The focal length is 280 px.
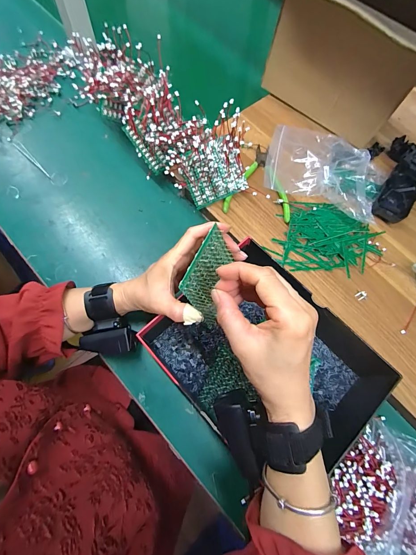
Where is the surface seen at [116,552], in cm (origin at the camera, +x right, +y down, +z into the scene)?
(-7.2, 21.7, 22.2)

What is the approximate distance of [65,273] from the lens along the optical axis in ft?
1.371

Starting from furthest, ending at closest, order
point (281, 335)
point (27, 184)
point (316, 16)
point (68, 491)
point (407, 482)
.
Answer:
point (27, 184), point (316, 16), point (407, 482), point (68, 491), point (281, 335)

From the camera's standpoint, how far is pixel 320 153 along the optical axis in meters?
0.481

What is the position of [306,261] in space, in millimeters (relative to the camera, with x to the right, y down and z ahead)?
(148, -23, 419)

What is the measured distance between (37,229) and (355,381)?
1.709ft

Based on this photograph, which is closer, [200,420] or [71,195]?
[200,420]

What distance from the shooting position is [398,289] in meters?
0.415

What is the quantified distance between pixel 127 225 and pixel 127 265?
0.237 ft

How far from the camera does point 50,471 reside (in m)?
0.241

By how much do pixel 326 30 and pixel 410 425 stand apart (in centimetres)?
56.8

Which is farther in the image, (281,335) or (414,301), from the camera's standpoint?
(414,301)

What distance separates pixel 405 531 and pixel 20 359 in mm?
492

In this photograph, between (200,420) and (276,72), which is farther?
(276,72)

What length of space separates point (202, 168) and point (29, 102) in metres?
0.379

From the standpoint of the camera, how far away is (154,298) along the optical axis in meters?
0.304

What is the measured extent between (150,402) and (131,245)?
23.4 centimetres

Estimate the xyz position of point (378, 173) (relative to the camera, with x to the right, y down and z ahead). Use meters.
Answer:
(0.293, -0.179, 0.480)

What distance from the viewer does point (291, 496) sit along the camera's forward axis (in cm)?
22.2

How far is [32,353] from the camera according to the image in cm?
36.1

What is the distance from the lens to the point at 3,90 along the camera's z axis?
51.4 centimetres

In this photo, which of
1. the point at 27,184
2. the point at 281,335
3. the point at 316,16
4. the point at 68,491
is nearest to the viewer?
the point at 281,335

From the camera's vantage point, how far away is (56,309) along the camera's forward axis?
1.132ft
